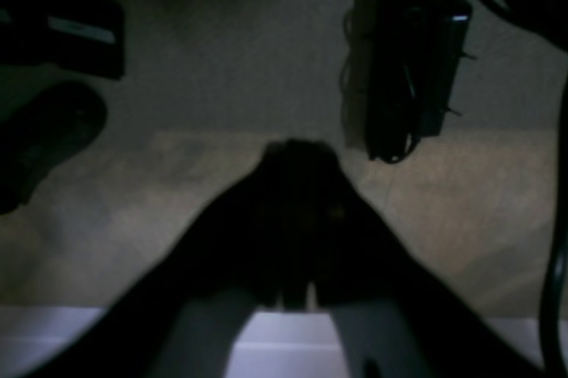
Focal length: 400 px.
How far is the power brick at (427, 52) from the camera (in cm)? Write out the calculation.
Physical span ≈ 13.7 cm
Opposite edges: (372, 50), (468, 55)
Span in the image = √((468 − 372)² + (55 − 50)²) = 96 px
Distance = focal length × physical span / span in the image = 400 × 13.7 / 96 = 57.1 cm
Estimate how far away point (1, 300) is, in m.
1.13
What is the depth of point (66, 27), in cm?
60.0
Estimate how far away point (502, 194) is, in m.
0.84
